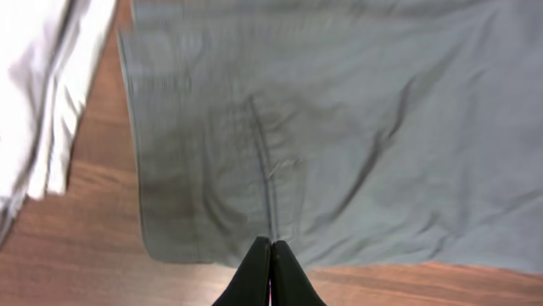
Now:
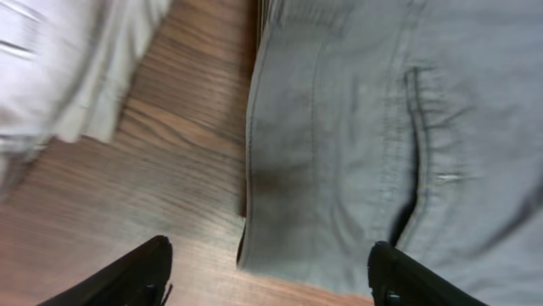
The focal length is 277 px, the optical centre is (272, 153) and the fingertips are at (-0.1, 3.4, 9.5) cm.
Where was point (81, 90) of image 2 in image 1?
[37, 161]
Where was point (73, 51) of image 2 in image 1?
[24, 138]
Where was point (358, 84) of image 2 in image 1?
[211, 116]
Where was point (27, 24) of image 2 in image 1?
out of view
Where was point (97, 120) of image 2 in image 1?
[52, 180]
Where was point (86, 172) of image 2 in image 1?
[53, 219]
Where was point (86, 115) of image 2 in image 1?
[45, 177]
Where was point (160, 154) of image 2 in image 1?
[101, 195]
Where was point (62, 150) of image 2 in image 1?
[35, 206]
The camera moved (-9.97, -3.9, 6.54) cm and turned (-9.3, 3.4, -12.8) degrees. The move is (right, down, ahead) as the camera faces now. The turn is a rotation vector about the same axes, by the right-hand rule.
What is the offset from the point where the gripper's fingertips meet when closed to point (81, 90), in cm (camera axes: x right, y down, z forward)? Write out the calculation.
Same point in image 1: (37, 161)
Lens distortion: small
With the camera's turn undone = (37, 161) rotated by (9.3, -3.4, 12.8) degrees = (10, 57)
Shift in x = 10 - 81 = -71 px
Pixels from centre = 10 - 272 = -262 px
Depth = (focal length * move right - pixels from centre * move ahead) / shift = (277 * (-9.97) - (-262) * 6.54) / (-71) = (-2761.69 - (-1713.48)) / (-71) = -1048.21 / (-71) = 14.8 cm
Right of the camera = (x - centre x) * depth / focal length = (81 - 272) * 14.8 / 277 = -10.2 cm
Down from the camera = (y - centre y) * depth / focal length = (90 - 153) * 14.8 / 277 = -3.4 cm
Offset = (right, down, depth) - fingertips = (-10.2, -3.4, 14.8) - (-0.1, 3.4, 9.5) = (-10.1, -6.8, 5.3) cm
Between the fingers? no
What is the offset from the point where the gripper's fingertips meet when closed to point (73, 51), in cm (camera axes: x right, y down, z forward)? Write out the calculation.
Same point in image 1: (24, 138)
Lens distortion: small
With the camera's turn undone = (24, 138) rotated by (9.3, -3.4, 12.8) degrees = (-2, 27)
Shift in x = -2 - 73 = -75 px
Pixels from centre = -2 - 272 = -274 px
Depth = (focal length * move right - pixels from centre * move ahead) / shift = (277 * (-9.97) - (-274) * 6.54) / (-75) = (-2761.69 - (-1791.96)) / (-75) = -969.73 / (-75) = 12.9 cm
Right of the camera = (x - centre x) * depth / focal length = (73 - 272) * 12.9 / 277 = -9.3 cm
Down from the camera = (y - centre y) * depth / focal length = (51 - 153) * 12.9 / 277 = -4.8 cm
Offset = (right, down, depth) - fingertips = (-9.3, -4.8, 12.9) - (-0.1, 3.4, 9.5) = (-9.2, -8.2, 3.4) cm
Between the fingers? no
